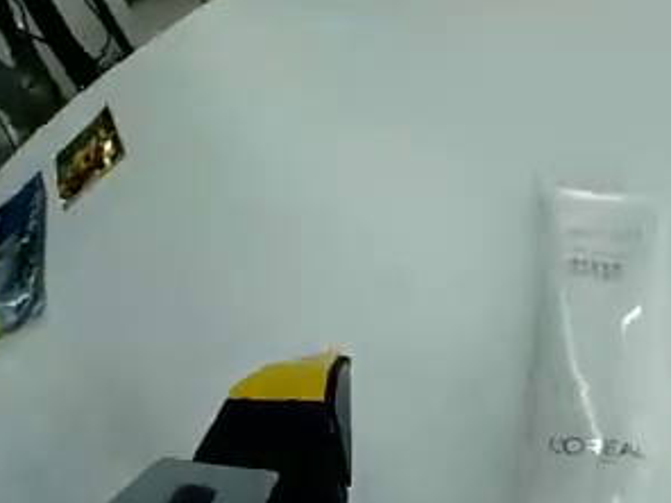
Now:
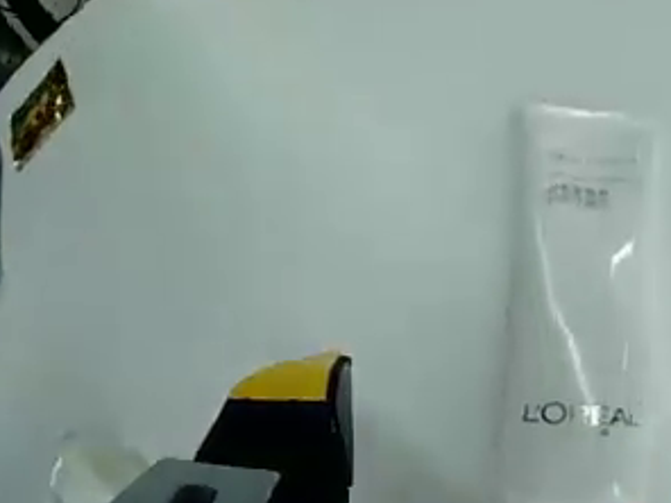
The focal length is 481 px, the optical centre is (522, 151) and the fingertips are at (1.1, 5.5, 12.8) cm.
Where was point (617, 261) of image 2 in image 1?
[628, 322]
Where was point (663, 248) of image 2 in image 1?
[666, 308]
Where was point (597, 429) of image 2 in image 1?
[609, 459]
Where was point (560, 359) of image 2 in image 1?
[577, 402]
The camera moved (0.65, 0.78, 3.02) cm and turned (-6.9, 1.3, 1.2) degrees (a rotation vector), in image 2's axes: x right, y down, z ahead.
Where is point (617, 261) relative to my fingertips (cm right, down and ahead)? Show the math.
Same point in image 1: (628, 322)
Lens distortion: small
With the camera's turn undone = (628, 322) rotated by (6.9, -1.3, -1.2) degrees = (616, 256)
Parallax in y = 256 - 261 = -5 px, too small to triangulate
Depth by eye ≈ 17.0 cm
Right of the camera ≈ 3.5 cm
Down from the camera ≈ 4.0 cm
From the fingertips = (right, down, depth) - fingertips = (3.5, 4.0, 17.0) - (1.1, 5.5, 12.8) = (2.4, -1.5, 4.2) cm
Between the fingers? no
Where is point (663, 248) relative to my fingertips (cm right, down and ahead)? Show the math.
Same point in image 1: (666, 308)
Lens distortion: too large to triangulate
Depth by eye ≈ 17.3 cm
Right of the camera ≈ 5.3 cm
Down from the camera ≈ 3.7 cm
From the fingertips = (right, down, depth) - fingertips = (5.3, 3.7, 17.3) - (1.1, 5.5, 12.8) = (4.2, -1.8, 4.5) cm
Between the fingers? no
